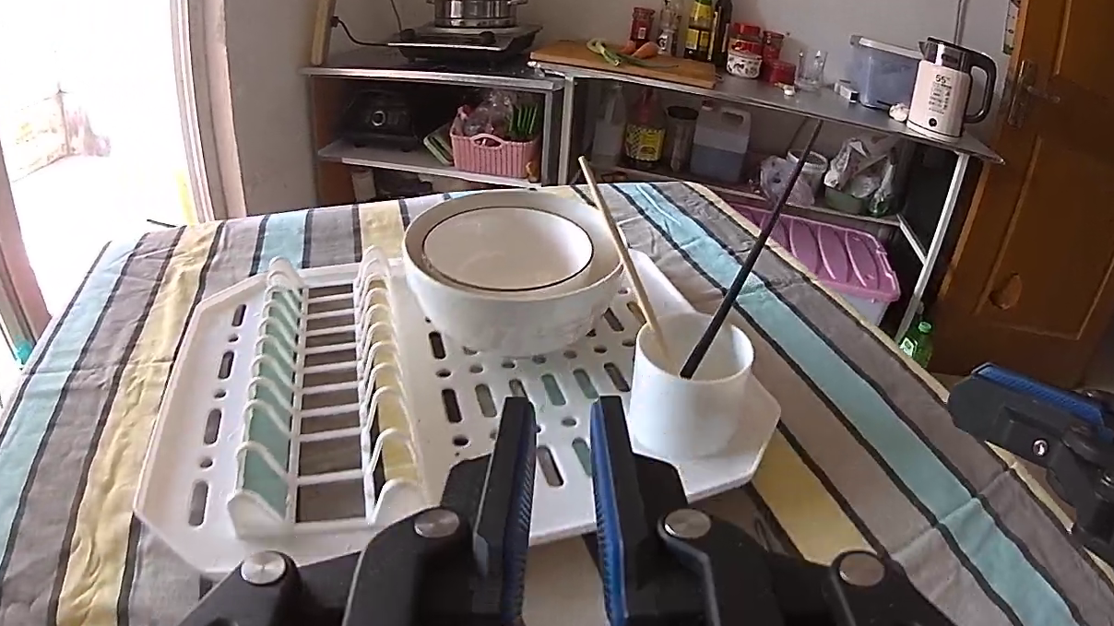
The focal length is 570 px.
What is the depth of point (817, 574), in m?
0.069
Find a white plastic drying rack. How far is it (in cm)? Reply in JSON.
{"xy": [321, 411], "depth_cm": 32.8}
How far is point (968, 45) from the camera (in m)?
1.352
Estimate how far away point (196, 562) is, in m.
0.208
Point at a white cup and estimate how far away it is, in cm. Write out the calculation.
Pixel: (679, 419)
Edge pixels: (633, 379), (744, 395)
Size in the image = sqrt((744 - 633)**2 + (395 - 379)**2) = 112 px
True size ~ 6.3 cm
Depth = focal length * true size / size in the image = 570 * 6.3 / 112 = 32.1 cm
